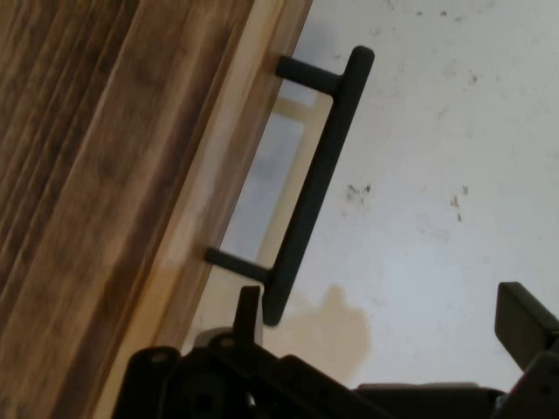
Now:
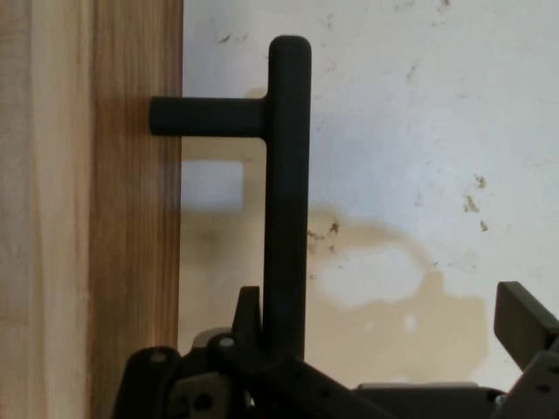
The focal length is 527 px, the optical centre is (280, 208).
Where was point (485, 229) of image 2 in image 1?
[459, 219]
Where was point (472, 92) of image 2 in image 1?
[476, 135]
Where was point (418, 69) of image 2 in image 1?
[448, 112]
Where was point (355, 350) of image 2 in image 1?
[356, 268]
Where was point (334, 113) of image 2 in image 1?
[389, 121]
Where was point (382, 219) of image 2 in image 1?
[398, 193]
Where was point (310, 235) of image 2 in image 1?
[351, 188]
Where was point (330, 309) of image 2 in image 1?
[348, 238]
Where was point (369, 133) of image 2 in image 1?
[407, 139]
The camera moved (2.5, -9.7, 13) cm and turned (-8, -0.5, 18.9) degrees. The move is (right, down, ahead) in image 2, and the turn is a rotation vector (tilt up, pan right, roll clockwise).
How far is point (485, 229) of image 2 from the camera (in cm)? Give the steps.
In image 1: (459, 219)
Lens distortion: small
With the camera's turn undone = (459, 219) rotated by (8, 0.5, -18.9) degrees = (448, 86)
Parallax in y = 86 − 229 = -143 px
Pixels from centre = 86 − 208 = -122 px
Depth = (focal length × move down − pixels from centre × move ahead) ÷ parallax = (527 × (-9.7) − (-122) × 13) ÷ (-143) = (-5111.9 − (-1586)) ÷ (-143) = -3525.9 ÷ (-143) = 24.7 cm
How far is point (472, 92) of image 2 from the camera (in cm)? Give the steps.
In image 1: (476, 135)
Lens distortion: small
With the camera's turn undone = (476, 135) rotated by (8, 0.5, -18.9) degrees = (441, -5)
Parallax in y = -5 − 92 = -97 px
Pixels from centre = -5 − 208 = -213 px
Depth = (focal length × move down − pixels from centre × move ahead) ÷ parallax = (527 × (-9.7) − (-213) × 13) ÷ (-97) = (-5111.9 − (-2769)) ÷ (-97) = -2342.9 ÷ (-97) = 24.2 cm
